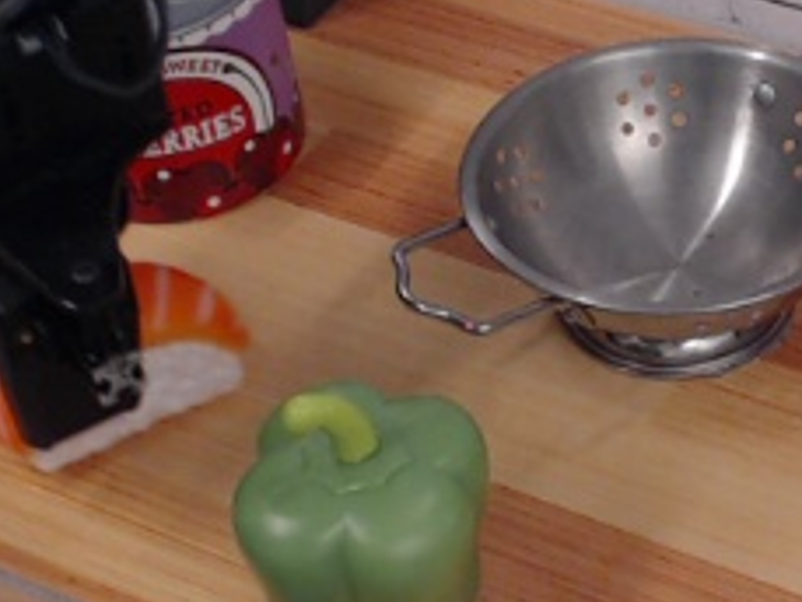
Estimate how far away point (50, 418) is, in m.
0.441
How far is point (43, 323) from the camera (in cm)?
42.0
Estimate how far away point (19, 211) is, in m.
0.413
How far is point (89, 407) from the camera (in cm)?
45.5
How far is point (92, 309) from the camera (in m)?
0.400
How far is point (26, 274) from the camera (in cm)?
41.8
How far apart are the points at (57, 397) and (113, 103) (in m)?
0.067
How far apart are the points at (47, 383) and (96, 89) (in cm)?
6.1
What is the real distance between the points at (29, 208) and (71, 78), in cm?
2.6
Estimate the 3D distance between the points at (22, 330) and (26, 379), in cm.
1.4
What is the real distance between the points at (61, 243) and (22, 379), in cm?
3.6
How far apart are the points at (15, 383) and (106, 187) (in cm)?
4.7
